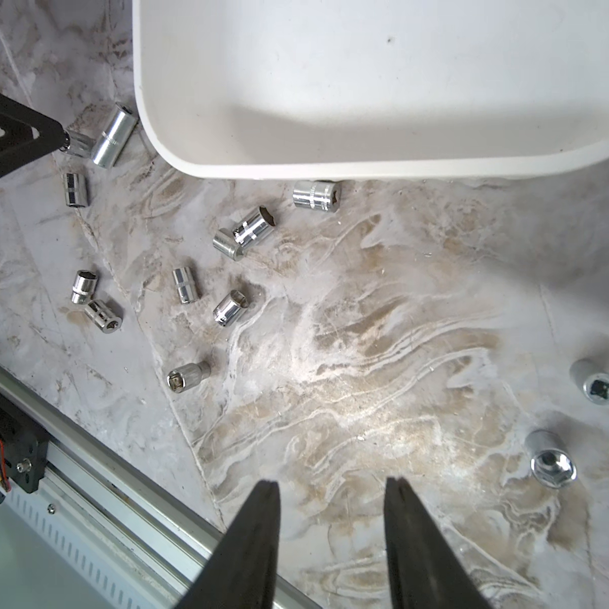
From the camera's view, which side of the chrome socket at x=234, y=303 should you push, left or right, to slide it away from the small socket at x=98, y=311?
Answer:
left
To close the horizontal gap between the small socket at x=98, y=311 and the gripper by moving only the gripper, should it be shifted right or left?
Answer:
left
